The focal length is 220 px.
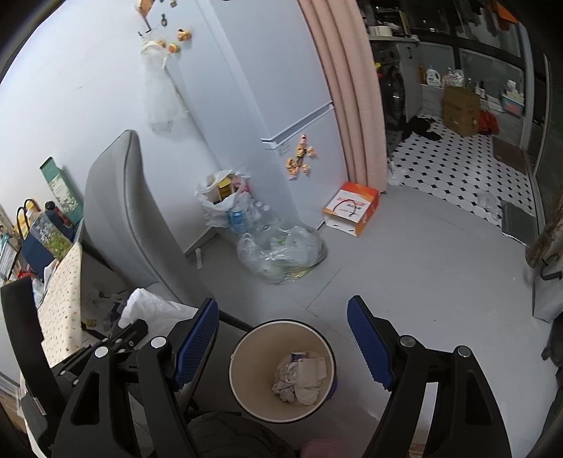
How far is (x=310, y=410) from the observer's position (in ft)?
1.075

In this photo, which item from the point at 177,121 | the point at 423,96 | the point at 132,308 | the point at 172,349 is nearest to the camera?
the point at 172,349

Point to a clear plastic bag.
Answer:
(282,252)

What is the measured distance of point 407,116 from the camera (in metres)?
1.465

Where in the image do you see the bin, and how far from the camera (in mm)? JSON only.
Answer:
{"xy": [243, 347], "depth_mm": 469}

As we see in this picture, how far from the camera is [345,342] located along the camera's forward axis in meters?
0.753

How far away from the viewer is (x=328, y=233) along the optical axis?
112.1 centimetres

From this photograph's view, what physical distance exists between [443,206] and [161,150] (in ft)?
5.165

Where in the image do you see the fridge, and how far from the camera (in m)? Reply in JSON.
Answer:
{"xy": [292, 116], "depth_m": 0.737}

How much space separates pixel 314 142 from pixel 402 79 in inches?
48.33

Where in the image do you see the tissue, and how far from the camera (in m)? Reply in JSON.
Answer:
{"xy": [155, 310], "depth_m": 0.201}

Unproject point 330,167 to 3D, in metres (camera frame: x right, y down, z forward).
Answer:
(0.247, -0.371, 1.024)

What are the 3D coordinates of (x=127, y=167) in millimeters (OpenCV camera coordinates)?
(-284, -137, 307)

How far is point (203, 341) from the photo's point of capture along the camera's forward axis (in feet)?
0.293

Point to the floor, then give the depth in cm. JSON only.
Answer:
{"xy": [422, 264], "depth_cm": 82.9}

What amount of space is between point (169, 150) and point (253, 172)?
0.489 meters

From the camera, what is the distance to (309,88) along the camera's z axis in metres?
0.736

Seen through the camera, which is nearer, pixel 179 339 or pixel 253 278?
pixel 179 339

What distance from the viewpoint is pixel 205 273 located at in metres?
1.216

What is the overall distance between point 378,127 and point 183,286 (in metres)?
1.001

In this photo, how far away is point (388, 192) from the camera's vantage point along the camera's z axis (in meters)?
1.169

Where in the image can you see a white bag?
[220,201]

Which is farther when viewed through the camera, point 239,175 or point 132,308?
point 239,175
